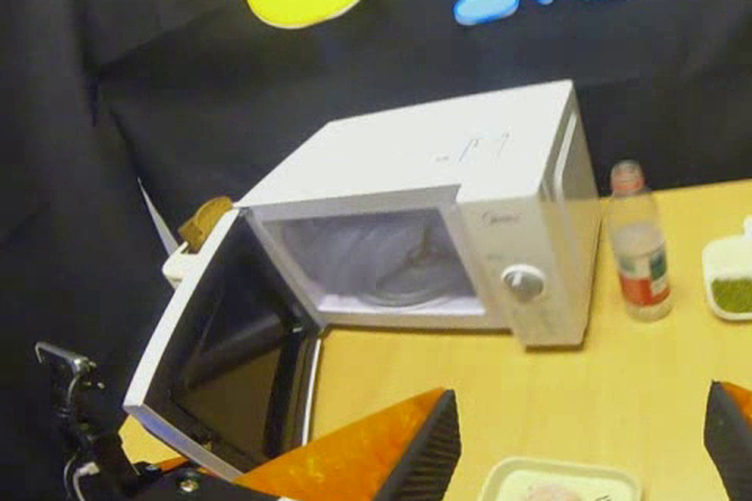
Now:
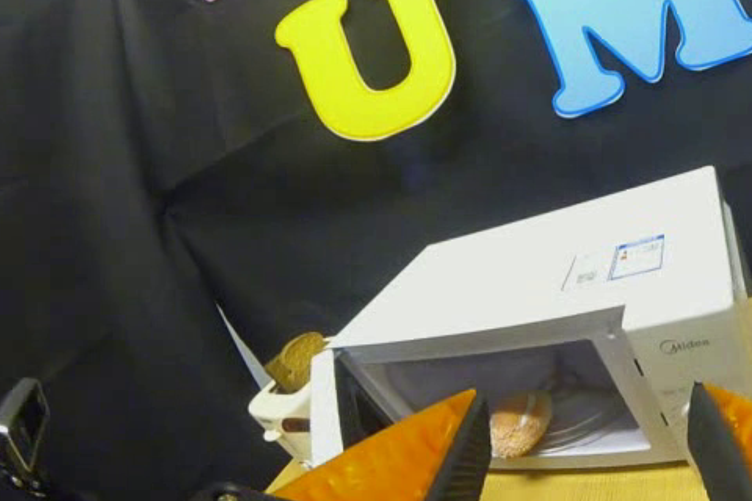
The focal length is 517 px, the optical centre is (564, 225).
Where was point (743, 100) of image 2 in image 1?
[620, 30]
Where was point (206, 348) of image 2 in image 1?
[123, 214]
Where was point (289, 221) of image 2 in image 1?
[210, 97]
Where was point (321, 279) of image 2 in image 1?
[232, 150]
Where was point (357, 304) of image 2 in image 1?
[260, 173]
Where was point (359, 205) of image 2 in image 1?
[273, 85]
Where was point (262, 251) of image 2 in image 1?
[183, 124]
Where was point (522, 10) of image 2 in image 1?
out of view
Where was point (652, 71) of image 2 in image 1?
out of view
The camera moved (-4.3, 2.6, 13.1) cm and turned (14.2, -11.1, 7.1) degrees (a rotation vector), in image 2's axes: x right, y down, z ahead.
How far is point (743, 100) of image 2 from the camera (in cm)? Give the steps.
Match in image 1: (620, 30)
Lens distortion: too large to triangulate
Depth by eye ~ 68.3 cm
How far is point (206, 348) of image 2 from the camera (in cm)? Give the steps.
Match in image 1: (123, 214)
Lens distortion: too large to triangulate
Depth by eye ~ 91.9 cm
